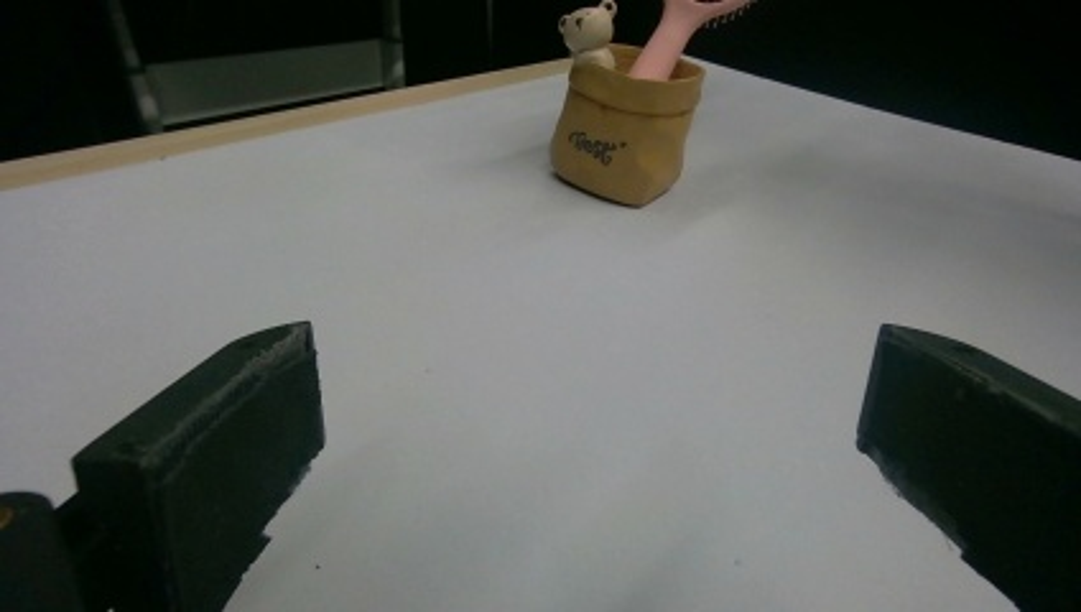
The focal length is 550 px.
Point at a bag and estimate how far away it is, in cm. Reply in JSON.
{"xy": [625, 118], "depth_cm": 31.1}
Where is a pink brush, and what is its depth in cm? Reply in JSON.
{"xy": [676, 24], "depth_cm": 33.7}
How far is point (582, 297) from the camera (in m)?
0.263
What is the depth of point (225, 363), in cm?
7.2
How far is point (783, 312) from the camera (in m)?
0.271
